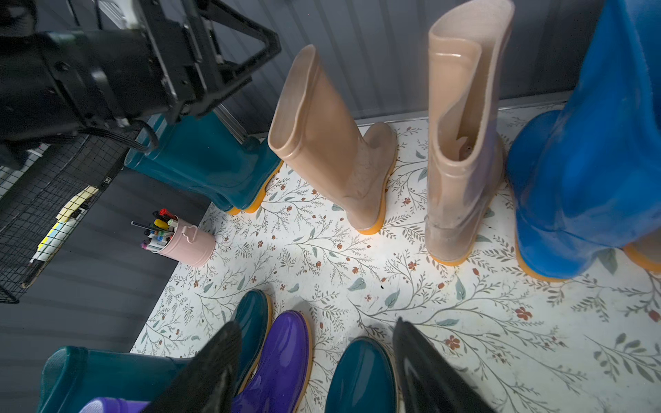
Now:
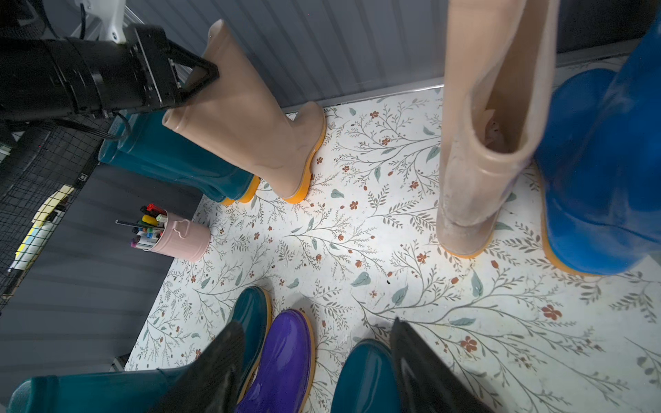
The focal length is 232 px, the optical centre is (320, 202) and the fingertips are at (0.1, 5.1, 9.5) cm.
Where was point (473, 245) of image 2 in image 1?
[455, 251]
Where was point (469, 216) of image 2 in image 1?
[445, 218]
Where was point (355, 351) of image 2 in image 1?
[350, 348]
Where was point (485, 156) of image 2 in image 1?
[446, 163]
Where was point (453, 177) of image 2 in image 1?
[433, 188]
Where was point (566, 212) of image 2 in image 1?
[530, 224]
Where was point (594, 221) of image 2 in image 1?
[548, 230]
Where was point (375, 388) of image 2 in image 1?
[368, 384]
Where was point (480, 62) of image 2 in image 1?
[449, 98]
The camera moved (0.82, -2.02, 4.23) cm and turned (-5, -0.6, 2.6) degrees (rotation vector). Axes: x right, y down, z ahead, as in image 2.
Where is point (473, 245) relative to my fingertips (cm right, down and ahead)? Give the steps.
Same point in image 1: (455, 251)
Lens distortion: small
With the camera's turn undone = (455, 251) rotated by (5, 0.6, -2.6) degrees = (458, 224)
Shift in y = 224 - 245 = -21 px
Pixels from centre = 224 - 202 = 22 px
Depth = (focal length × move down - pixels from centre × move ahead) / shift = (232 × (-2.02) - 22 × 4.23) / (-21) = (-468.64 - 93.06) / (-21) = -561.7 / (-21) = 26.7 cm
Right of the camera ≈ 17.6 cm
Down from the camera ≈ 4.6 cm
Offset = (right, down, depth) - fingertips = (17.6, 4.6, 26.7) - (0.1, 5.1, 9.5) = (17.5, -0.5, 17.2) cm
Is that point where the fingertips would close? no
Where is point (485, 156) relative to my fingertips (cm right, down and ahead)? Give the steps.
Same point in image 1: (446, 163)
Lens distortion: small
With the camera's turn undone = (446, 163) rotated by (5, 0.6, -2.6) degrees = (449, 136)
Shift in x = 449 - 485 = -36 px
Pixels from centre = 449 - 320 = 129 px
Depth = (focal length × move right - pixels from centre × move ahead) / shift = (232 × 0.82 - 129 × 4.23) / (-36) = (190.24 - 545.67) / (-36) = -355.43 / (-36) = 9.9 cm
Right of the camera = (x - centre x) × depth / focal length = (485 - 320) × 9.9 / 232 = 7.0 cm
Down from the camera = (y - centre y) × depth / focal length = (156 - 202) × 9.9 / 232 = -2.0 cm
Offset = (right, down, depth) - fingertips = (7.0, -2.0, 9.9) - (0.1, 5.1, 9.5) = (6.9, -7.1, 0.4) cm
Is that point where the fingertips would close? no
